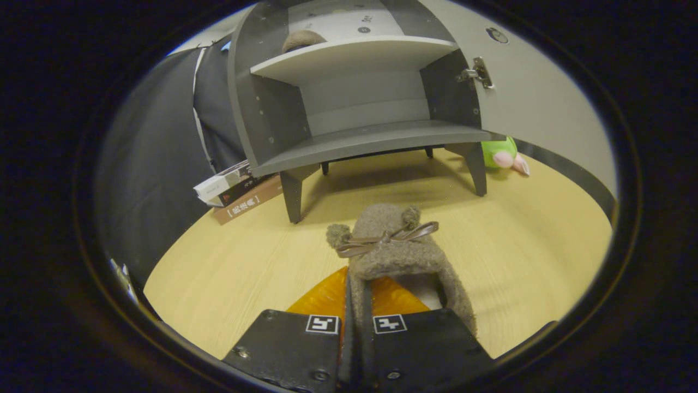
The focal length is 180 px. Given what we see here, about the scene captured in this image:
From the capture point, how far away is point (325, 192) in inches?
15.58

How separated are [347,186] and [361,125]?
204mm

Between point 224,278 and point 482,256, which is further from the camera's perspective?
point 224,278

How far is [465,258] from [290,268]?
0.703ft

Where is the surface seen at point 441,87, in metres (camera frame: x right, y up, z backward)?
(0.183, 0.279, -0.262)

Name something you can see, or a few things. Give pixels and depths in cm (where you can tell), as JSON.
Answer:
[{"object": "worktop", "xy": [229, 256], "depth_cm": 24.6}, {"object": "cabinet", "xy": [349, 98], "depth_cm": 38.9}, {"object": "fuzzy brown shoe", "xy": [390, 245]}, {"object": "green toy", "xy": [504, 154]}, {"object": "door", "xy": [540, 93]}]

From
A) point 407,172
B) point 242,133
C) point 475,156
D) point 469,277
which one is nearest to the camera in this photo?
point 469,277

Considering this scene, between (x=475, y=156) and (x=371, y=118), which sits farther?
(x=371, y=118)

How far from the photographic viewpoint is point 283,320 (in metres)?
0.061

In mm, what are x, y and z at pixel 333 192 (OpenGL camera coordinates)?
(-46, 27, -384)

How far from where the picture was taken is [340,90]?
37.2 cm

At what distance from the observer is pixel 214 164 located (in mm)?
750

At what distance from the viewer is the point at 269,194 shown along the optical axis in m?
0.426

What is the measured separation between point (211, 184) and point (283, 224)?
22.4 cm

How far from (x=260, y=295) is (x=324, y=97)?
1.634 ft

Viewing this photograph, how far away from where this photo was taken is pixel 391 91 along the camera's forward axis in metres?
0.371

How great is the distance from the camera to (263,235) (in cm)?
28.9

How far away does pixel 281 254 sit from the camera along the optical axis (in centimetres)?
23.5
